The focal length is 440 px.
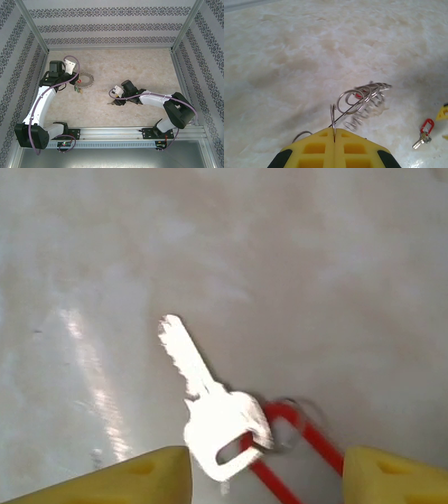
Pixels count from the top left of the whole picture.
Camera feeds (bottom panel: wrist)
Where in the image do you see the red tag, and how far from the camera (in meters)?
(298,470), 0.130 meters

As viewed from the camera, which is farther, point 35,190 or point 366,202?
point 35,190

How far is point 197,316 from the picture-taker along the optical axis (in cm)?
14.5

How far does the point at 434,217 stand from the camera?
0.433ft

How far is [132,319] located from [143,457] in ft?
0.231

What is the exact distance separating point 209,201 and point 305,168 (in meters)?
0.035

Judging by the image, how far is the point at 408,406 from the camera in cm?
12.6

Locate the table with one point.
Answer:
(410, 231)

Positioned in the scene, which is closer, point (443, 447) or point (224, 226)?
point (443, 447)

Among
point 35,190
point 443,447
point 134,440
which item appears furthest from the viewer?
point 35,190

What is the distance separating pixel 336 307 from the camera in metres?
0.135

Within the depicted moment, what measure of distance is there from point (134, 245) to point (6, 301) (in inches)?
2.00

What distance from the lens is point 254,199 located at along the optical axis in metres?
0.147

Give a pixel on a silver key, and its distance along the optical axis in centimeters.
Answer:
(206, 404), 14.0 centimeters

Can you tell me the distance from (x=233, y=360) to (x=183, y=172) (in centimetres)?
7.0

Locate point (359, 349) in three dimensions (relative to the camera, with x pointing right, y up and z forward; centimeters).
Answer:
(4.1, -0.4, 13.2)

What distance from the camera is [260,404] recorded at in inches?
5.37

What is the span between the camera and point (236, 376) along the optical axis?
0.457 ft

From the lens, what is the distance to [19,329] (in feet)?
0.524

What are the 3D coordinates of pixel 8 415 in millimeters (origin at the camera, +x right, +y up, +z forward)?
(-71, -26, 155)
